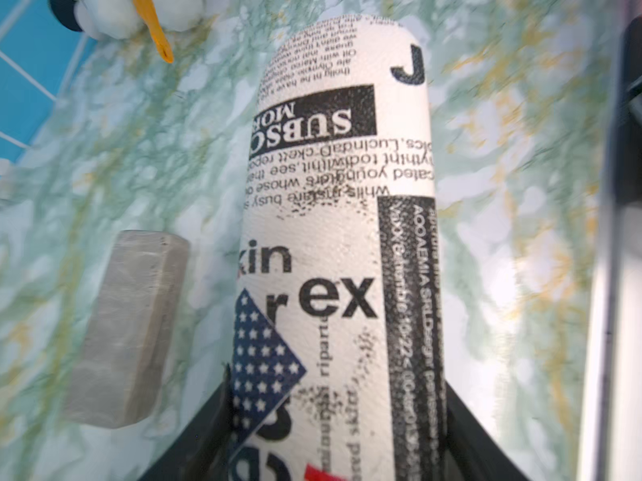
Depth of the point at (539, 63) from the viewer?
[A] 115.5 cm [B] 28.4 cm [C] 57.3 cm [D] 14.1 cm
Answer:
[B]
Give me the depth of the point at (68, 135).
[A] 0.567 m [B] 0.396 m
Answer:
[B]
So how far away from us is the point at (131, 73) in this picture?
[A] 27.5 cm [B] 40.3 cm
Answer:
[B]
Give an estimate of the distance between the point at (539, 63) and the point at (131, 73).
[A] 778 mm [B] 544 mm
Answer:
[B]
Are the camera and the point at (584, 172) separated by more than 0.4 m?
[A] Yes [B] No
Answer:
[B]
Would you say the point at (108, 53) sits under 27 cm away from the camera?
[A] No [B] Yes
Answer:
[A]
